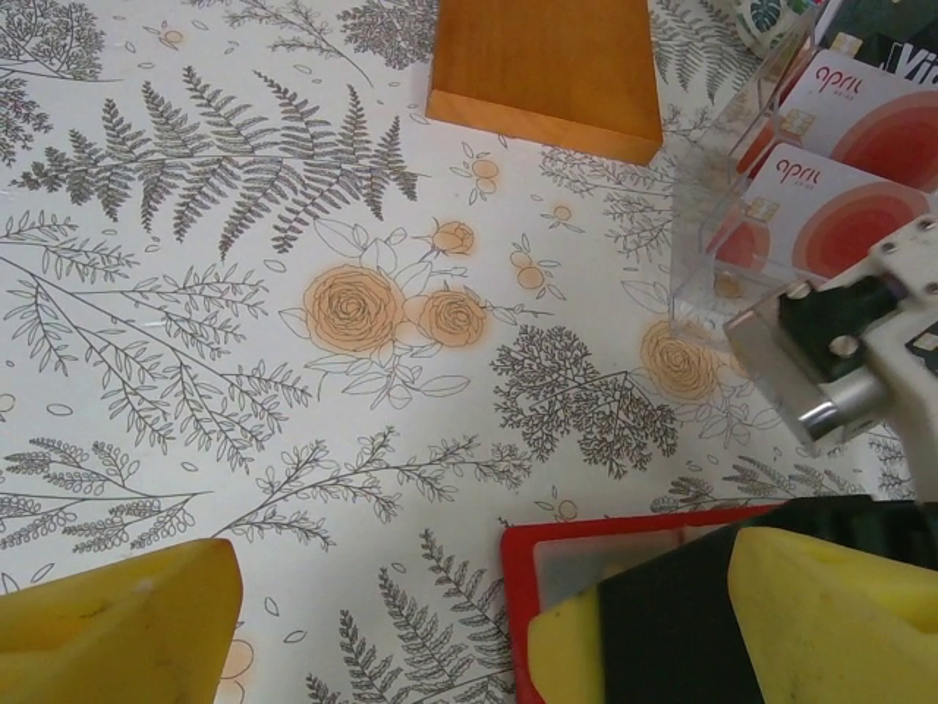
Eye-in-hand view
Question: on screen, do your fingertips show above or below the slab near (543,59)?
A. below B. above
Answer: A

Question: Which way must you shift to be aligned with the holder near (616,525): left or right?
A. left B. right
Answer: B

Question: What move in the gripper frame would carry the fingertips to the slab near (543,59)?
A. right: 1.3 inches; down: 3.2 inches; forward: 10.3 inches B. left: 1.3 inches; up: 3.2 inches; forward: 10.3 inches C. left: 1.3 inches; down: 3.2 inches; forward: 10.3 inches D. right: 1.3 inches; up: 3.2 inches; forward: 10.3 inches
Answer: D

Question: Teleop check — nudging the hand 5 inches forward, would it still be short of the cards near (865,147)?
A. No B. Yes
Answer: B

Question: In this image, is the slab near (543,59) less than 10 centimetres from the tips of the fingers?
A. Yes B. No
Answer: B

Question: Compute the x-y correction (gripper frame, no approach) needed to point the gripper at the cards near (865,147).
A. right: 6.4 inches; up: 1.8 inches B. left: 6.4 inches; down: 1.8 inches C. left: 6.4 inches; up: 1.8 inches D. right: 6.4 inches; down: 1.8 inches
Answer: A

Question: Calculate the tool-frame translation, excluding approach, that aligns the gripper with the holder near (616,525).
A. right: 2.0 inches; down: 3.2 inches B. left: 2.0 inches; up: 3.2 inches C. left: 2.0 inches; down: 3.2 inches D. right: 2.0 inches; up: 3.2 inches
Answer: A

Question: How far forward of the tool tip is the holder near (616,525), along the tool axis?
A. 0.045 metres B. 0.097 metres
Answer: B

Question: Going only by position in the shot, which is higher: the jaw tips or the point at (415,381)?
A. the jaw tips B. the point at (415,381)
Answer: B

